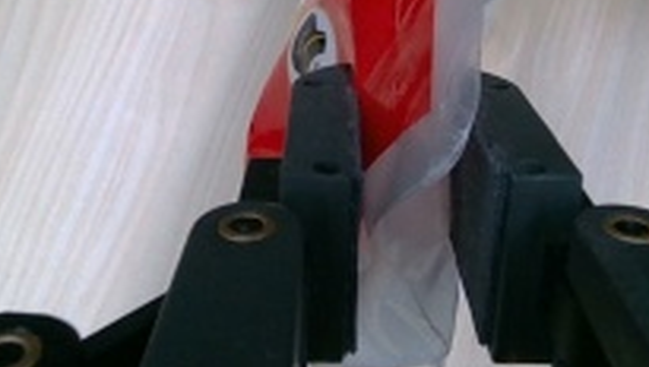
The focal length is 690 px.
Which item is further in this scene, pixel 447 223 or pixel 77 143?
pixel 77 143

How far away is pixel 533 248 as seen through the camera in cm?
8.4

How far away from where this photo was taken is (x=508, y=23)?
366 millimetres

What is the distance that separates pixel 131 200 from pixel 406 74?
0.275 metres

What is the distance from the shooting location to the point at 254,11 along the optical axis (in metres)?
0.374

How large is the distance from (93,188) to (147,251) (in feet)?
0.144

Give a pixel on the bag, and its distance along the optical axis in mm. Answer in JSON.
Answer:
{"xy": [403, 23], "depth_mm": 104}

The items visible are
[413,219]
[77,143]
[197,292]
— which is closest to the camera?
[197,292]

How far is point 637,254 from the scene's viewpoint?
0.071 meters

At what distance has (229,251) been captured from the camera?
0.074 metres

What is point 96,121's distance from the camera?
36.3 cm

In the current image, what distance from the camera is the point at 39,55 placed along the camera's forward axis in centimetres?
37.3

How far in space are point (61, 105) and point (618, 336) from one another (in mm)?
349

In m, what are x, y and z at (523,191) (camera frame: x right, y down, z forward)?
(0.024, 0.001, 0.082)

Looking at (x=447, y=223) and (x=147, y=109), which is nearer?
(x=447, y=223)

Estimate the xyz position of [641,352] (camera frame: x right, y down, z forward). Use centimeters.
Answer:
(2.8, 1.5, 6.1)

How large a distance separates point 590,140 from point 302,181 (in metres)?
0.303

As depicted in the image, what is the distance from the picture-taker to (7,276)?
0.348 meters
